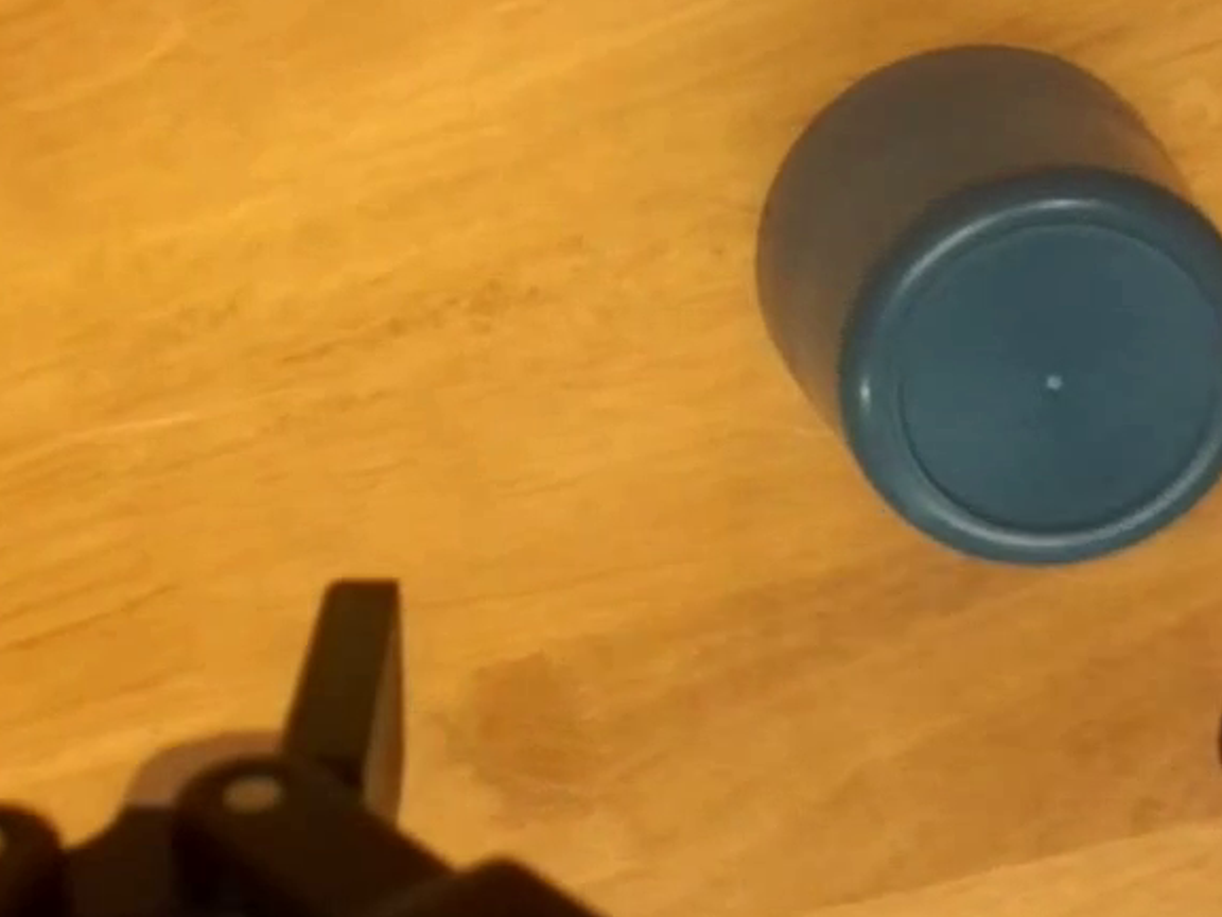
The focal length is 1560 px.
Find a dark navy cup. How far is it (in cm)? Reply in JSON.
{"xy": [1013, 313], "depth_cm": 20.7}
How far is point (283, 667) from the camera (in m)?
0.332
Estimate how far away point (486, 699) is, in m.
0.329
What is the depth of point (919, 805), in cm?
32.6
